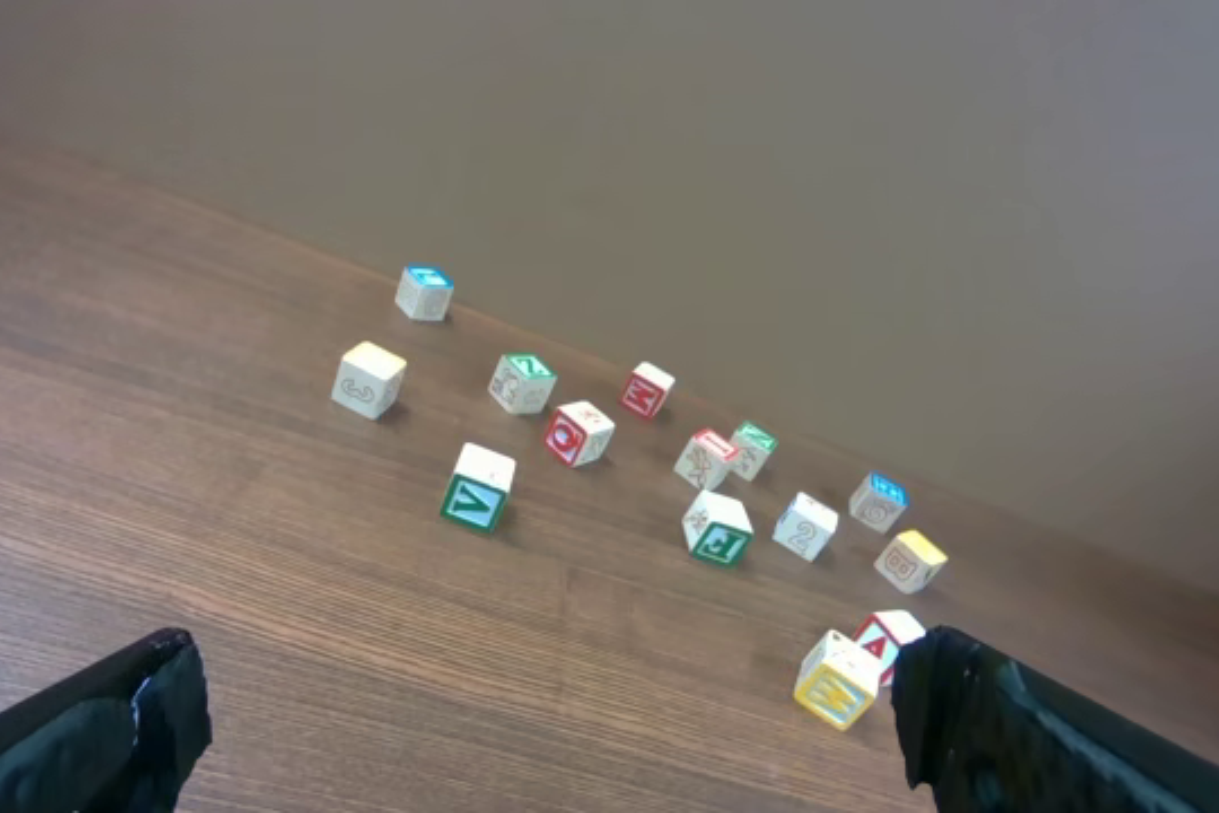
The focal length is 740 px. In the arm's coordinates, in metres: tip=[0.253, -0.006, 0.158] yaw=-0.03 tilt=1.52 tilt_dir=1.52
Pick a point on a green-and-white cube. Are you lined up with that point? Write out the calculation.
Green-and-white cube: at (524, 380)
Spot straight below the gripper: below the image
Gap right in the image ≈ 0.033 m
Gap up in the image ≈ 0.374 m
Image right, in the arm's axes = (cos(yaw), sin(yaw)) = (cos(-0.03), sin(-0.03)) = (1.000, -0.030)
Image up, in the arm's axes = (-sin(yaw), cos(yaw)) = (0.030, 1.000)
Move = gap right × image right + gap up × image up = 0.033 × (1.000, -0.030) + 0.374 × (0.030, 1.000) = (0.044, 0.373) m
New position = tip + move = (0.253, -0.006) + (0.044, 0.373) = (0.297, 0.367) m
Distance to move = √(0.044² + 0.373²) = 0.376 m
Lined up (within 0.02 m)? 0.376 ≥ 0.02, so no
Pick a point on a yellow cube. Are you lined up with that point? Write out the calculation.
Yellow cube: at (836, 689)
Spot straight below the gripper: below the image
Gap right in the image ≈ 0.212 m
Gap up in the image ≈ 0.182 m
Image right, in the arm's axes = (cos(yaw), sin(yaw)) = (cos(-0.03), sin(-0.03)) = (1.000, -0.030)
Image up, in the arm's axes = (-sin(yaw), cos(yaw)) = (0.030, 1.000)
Move = gap right × image right + gap up × image up = 0.212 × (1.000, -0.030) + 0.182 × (0.030, 1.000) = (0.217, 0.176) m
New position = tip + move = (0.253, -0.006) + (0.217, 0.176) = (0.470, 0.170) m
Distance to move = √(0.217² + 0.176²) = 0.279 m
Lined up (within 0.02 m)? 0.279 ≥ 0.02, so no
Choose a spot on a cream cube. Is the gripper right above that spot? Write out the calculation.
Cream cube: at (373, 369)
Spot straight below the gripper: below the image
Gap right in the image ≈ -0.058 m
Gap up in the image ≈ 0.312 m
Image right, in the arm's axes = (cos(yaw), sin(yaw)) = (cos(-0.03), sin(-0.03)) = (1.000, -0.030)
Image up, in the arm's axes = (-sin(yaw), cos(yaw)) = (0.030, 1.000)
Move = gap right × image right + gap up × image up = -0.058 × (1.000, -0.030) + 0.312 × (0.030, 1.000) = (-0.049, 0.314) m
New position = tip + move = (0.253, -0.006) + (-0.049, 0.314) = (0.204, 0.308) m
Distance to move = √((-0.049)² + 0.314²) = 0.318 m
Lined up (within 0.02 m)? 0.318 ≥ 0.02, so no
